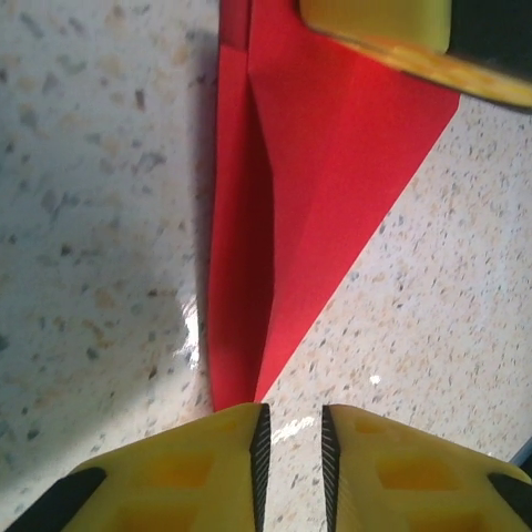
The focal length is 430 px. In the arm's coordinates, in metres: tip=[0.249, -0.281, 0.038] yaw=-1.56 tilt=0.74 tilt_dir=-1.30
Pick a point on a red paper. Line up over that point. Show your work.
Red paper: at (326, 133)
Spot straight below the gripper: (226, 372)
Error right in the image ≈ 0.034 m
Error up in the image ≈ 0.060 m
Image right, in the arm's axes = (cos(yaw), sin(yaw)) = (cos(-1.56), sin(-1.56)) = (0.011, -1.000)
Image up, in the arm's axes = (-sin(yaw), cos(yaw)) = (1.000, 0.011)
Move = error right × image right + error up × image up = 0.034 × (0.011, -1.000) + 0.060 × (1.000, 0.011) = (0.060, -0.033) m
New position = tip + move = (0.249, -0.281) + (0.060, -0.033) = (0.309, -0.314) m
Length of the move = √(0.060² + (-0.033)²) = 0.068 m
Lined up before moving (within 0.02 m)? 0.068 ≥ 0.02, so no
